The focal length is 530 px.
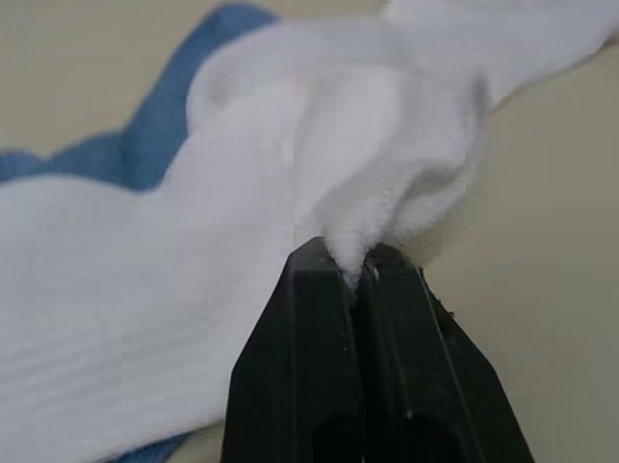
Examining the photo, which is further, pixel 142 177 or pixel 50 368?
pixel 142 177

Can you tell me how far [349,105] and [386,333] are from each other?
0.08m

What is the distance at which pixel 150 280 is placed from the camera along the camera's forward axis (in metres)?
0.11

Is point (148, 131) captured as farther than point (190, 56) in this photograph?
No

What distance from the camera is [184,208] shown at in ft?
0.41

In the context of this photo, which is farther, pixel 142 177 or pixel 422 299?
pixel 142 177

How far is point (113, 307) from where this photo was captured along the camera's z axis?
100mm

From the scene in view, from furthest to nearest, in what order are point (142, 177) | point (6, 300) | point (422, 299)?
point (142, 177) → point (6, 300) → point (422, 299)

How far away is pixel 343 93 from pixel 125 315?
0.07 m

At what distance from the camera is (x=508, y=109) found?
0.18 metres

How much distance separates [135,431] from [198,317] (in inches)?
0.87

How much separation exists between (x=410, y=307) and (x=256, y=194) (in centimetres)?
6.0

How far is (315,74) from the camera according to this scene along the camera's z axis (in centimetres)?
14.1

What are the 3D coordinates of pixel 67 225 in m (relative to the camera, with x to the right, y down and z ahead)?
(-0.053, -0.001, 0.114)

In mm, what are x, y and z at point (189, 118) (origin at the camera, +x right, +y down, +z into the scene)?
(-34, -32, 148)

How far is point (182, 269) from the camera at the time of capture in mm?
109

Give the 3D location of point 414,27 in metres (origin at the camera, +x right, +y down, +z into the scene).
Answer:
(0.045, -0.088, 0.225)

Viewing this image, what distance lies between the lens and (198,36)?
20.2 centimetres

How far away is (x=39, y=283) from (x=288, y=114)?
6.9 cm

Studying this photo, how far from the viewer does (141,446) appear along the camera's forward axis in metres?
0.09

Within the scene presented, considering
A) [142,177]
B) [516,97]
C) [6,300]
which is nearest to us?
[6,300]

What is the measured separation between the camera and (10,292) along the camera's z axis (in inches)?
3.95

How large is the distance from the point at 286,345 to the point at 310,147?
0.07 m
